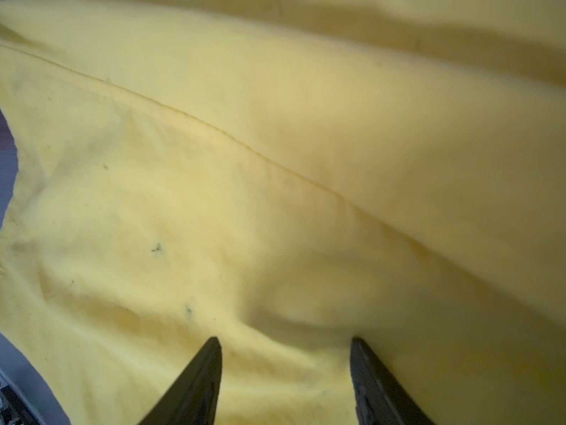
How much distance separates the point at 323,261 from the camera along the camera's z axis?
3.67 inches

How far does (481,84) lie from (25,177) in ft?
0.824

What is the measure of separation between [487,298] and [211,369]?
92 mm

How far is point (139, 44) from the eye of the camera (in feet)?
0.329

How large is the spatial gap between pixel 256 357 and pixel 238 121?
0.096m

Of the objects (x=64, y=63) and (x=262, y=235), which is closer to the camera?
(x=262, y=235)

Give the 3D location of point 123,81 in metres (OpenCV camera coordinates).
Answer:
(-0.072, -0.055, 0.109)

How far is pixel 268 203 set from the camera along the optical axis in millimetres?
93

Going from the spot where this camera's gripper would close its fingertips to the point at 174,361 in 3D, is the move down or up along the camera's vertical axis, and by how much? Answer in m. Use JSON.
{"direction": "down", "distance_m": 0.020}

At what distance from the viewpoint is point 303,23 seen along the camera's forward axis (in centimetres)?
7.7

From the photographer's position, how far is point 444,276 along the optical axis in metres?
0.078

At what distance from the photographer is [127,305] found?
0.131m

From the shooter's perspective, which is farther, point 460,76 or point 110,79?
point 110,79

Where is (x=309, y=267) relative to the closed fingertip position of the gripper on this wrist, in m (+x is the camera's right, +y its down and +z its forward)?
(0.010, -0.031, 0.002)

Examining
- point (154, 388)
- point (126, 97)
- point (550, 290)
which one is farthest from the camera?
point (154, 388)

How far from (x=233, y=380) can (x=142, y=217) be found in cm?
8.6

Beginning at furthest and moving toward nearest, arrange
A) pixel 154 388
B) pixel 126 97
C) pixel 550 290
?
1. pixel 154 388
2. pixel 126 97
3. pixel 550 290

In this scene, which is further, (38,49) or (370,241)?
(38,49)

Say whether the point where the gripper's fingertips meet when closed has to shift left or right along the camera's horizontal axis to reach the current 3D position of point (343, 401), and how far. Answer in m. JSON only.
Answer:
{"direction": "right", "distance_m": 0.024}

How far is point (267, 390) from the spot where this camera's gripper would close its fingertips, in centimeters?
3.1

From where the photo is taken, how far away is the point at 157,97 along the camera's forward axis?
103 mm

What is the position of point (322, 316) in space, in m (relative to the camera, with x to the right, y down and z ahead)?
(0.016, 0.039, 0.095)

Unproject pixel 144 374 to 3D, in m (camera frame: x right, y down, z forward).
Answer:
(-0.077, 0.084, 0.132)

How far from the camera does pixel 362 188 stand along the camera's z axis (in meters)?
0.084

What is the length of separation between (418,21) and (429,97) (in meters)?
0.020

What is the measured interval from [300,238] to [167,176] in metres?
0.064

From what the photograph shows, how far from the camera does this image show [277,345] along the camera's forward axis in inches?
4.11
